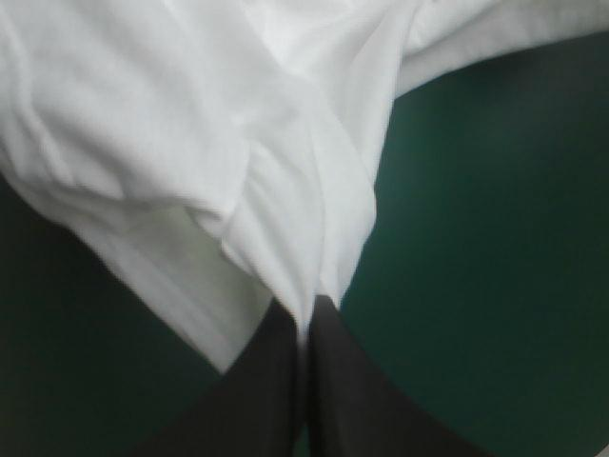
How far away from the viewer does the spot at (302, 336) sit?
The camera is 102 millimeters from the spot at (302, 336).

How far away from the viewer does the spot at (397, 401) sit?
The camera is 73 millimeters from the spot at (397, 401).

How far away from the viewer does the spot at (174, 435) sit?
The camera is 62 millimeters from the spot at (174, 435).

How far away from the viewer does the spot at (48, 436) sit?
The camera is 211 millimeters from the spot at (48, 436).

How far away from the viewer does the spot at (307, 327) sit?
The camera is 101 millimeters from the spot at (307, 327).

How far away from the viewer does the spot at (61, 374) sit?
The camera is 213 millimeters from the spot at (61, 374).

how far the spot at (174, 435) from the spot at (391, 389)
Approximately 34 millimeters.

